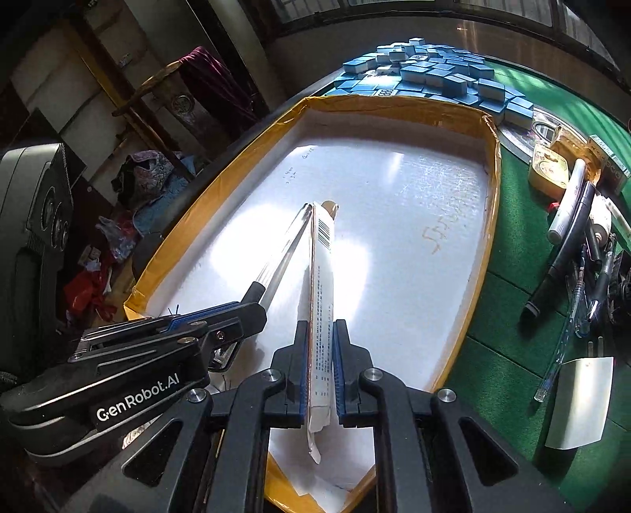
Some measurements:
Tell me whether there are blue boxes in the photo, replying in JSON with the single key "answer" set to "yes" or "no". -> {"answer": "yes"}
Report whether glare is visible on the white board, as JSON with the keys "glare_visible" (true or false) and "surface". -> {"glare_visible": true, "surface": "white board"}
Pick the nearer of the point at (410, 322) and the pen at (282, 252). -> the point at (410, 322)
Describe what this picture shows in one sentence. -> A black gripper holds a narrow white carton over a white board edged with yellow tape, with a pile of blue boxes and assorted pens and tools on a green surface around it.
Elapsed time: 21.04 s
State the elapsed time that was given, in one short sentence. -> The elapsed time is 21.04 s.
